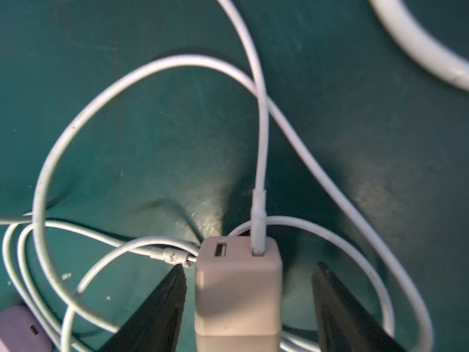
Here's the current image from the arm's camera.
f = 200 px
[request] In inches, how far is the pinkish charging adapter from the fingertips along x, y and z, given camera axes x right, y down, z forward? Positive values mean it lies in that axis's positive direction from the fingertips.
[reply] (-0.3, -0.1, -0.4)
